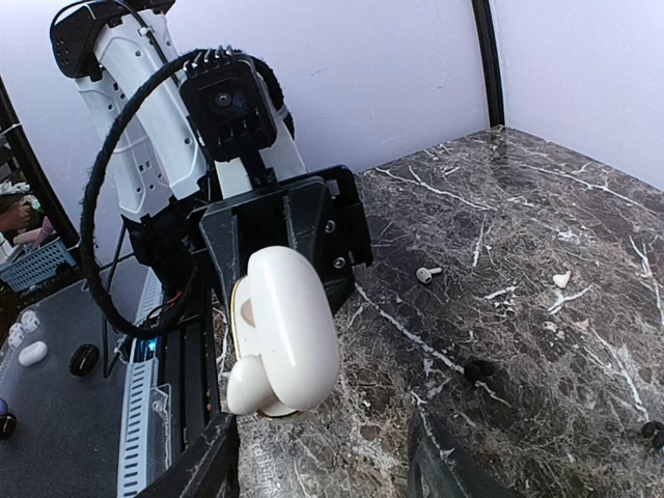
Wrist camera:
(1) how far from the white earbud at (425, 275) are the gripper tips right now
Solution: 0.324 metres
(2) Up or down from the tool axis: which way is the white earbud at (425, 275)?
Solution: down
